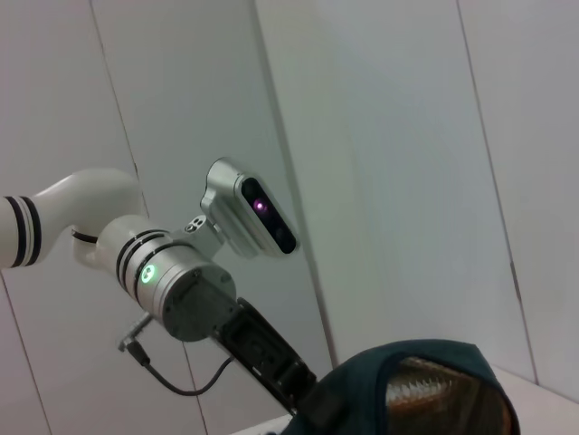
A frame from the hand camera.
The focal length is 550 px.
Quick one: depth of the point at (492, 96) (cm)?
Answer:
about 58 centimeters
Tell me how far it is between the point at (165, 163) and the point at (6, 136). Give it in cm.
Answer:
about 37 centimeters
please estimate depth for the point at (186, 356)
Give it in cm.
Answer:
about 145 centimeters
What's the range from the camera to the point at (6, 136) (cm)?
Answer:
about 133 centimeters
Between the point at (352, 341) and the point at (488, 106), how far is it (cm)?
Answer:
about 77 centimeters
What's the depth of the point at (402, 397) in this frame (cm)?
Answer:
about 30 centimeters
